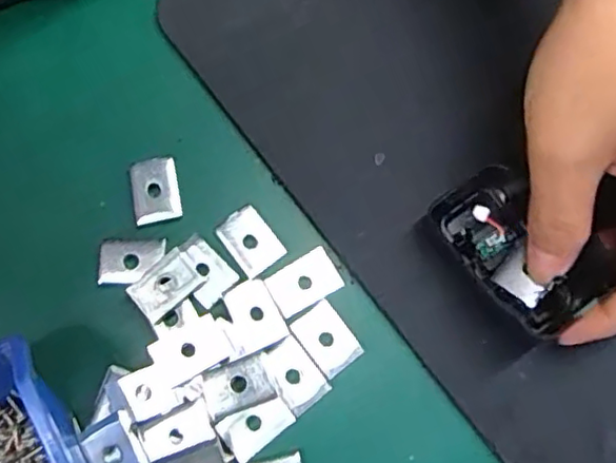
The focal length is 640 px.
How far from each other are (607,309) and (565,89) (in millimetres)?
81

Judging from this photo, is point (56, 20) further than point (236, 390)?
Yes

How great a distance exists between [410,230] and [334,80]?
7.7cm

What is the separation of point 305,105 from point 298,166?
29mm

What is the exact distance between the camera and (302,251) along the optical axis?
10.92 inches

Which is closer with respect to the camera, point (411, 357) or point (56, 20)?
point (411, 357)

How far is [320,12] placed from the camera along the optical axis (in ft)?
0.98

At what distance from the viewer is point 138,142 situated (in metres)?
0.29

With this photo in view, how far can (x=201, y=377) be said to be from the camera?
263 mm

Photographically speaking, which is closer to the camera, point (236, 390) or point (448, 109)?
point (236, 390)

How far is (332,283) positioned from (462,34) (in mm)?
129

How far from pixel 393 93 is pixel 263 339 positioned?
12.3 cm

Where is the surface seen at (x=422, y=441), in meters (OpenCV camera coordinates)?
(0.046, 0.085, 0.265)

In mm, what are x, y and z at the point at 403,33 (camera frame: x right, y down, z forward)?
(44, -92, 295)

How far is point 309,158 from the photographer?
284mm

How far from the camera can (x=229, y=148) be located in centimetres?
29.0

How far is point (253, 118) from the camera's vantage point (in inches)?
11.28

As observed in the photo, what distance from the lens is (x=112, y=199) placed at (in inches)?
11.14

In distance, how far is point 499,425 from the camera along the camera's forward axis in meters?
0.26

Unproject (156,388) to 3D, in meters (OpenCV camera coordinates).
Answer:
(-0.061, 0.063, 0.261)

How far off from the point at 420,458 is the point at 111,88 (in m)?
0.21
